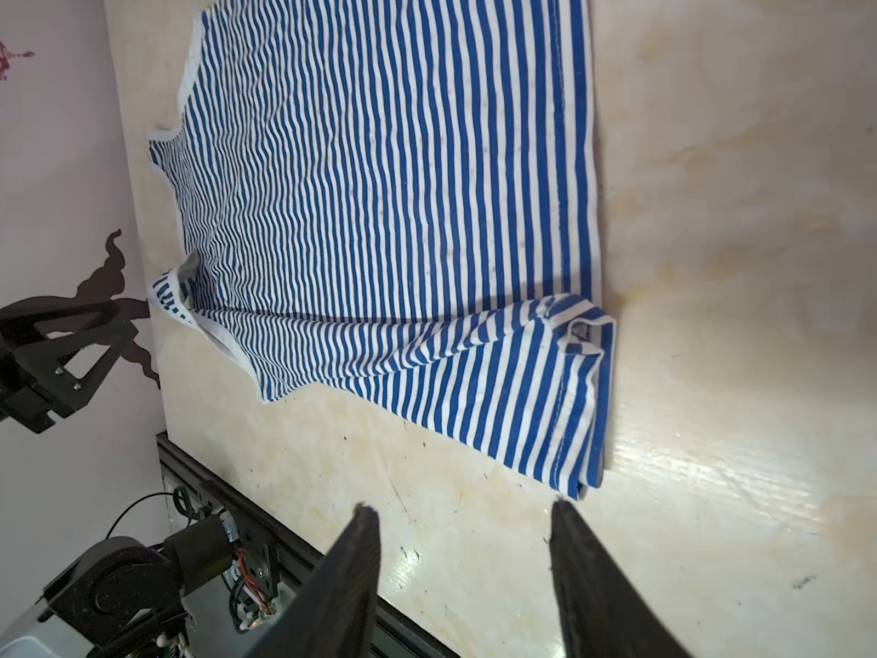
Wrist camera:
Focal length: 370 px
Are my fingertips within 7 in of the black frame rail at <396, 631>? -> no
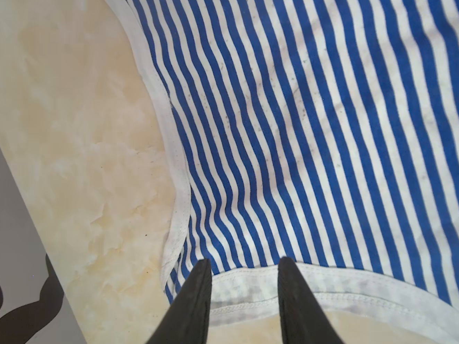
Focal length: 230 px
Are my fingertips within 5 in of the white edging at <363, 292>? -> yes
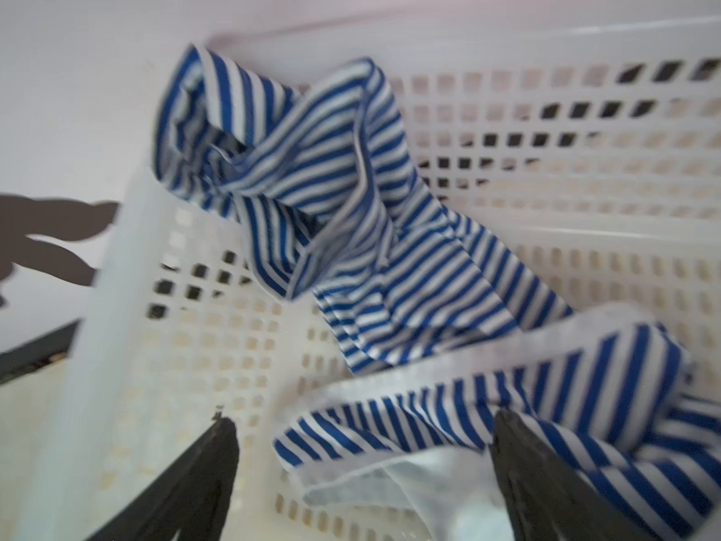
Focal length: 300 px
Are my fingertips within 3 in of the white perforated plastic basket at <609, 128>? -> no
